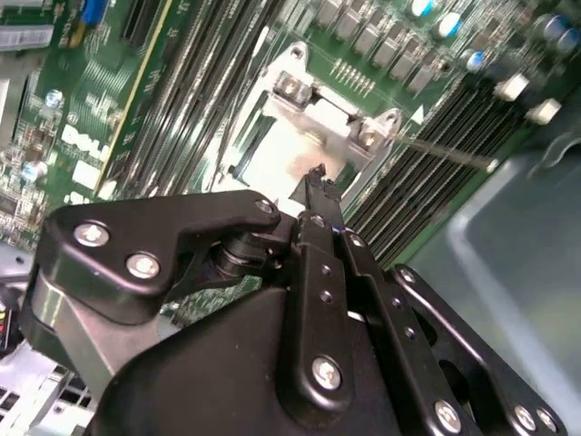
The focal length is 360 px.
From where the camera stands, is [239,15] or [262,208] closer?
[262,208]

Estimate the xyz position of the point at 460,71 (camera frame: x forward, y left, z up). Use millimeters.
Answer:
(166, -80, 68)

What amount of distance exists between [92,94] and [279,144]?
0.097 meters

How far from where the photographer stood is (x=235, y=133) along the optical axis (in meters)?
0.184

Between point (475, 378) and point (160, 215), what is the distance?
0.298ft

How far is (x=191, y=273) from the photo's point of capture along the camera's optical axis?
100 millimetres

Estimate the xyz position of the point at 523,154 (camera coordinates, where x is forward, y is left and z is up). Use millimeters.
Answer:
(182, -120, 31)

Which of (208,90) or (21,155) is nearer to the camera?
(208,90)

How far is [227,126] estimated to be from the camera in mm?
182

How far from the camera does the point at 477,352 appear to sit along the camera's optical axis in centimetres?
9.7

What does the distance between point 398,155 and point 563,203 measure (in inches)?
2.92

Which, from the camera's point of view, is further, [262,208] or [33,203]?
[33,203]

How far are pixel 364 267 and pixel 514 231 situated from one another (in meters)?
0.100

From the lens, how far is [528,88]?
0.520 ft

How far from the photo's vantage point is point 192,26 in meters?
0.160

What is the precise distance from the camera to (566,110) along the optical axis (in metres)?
0.167

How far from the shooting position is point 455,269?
182mm
